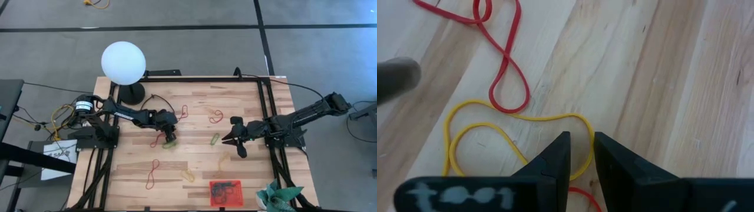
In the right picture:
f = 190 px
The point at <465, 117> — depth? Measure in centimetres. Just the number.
11.0
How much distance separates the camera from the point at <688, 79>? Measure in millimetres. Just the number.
124
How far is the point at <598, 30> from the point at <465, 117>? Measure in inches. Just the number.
3.9
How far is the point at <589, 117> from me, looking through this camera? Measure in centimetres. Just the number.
11.5
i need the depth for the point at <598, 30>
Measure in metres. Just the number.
0.127
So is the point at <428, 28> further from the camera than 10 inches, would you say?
no
